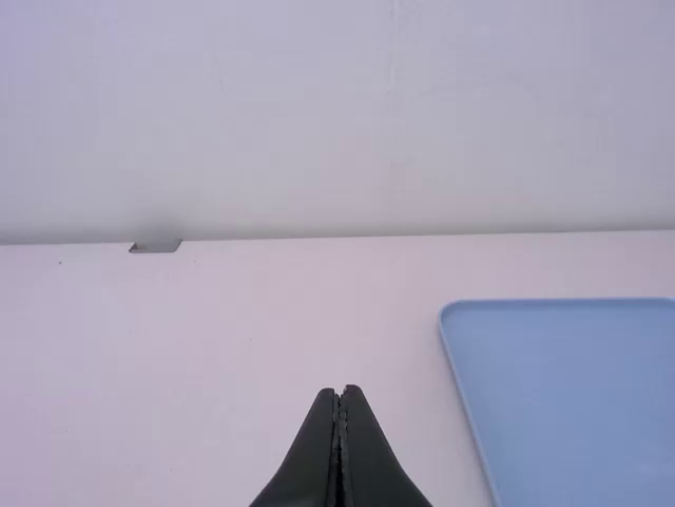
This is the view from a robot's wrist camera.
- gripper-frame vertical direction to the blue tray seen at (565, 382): down
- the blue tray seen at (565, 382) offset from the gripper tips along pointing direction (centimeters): 19.5
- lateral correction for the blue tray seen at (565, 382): right
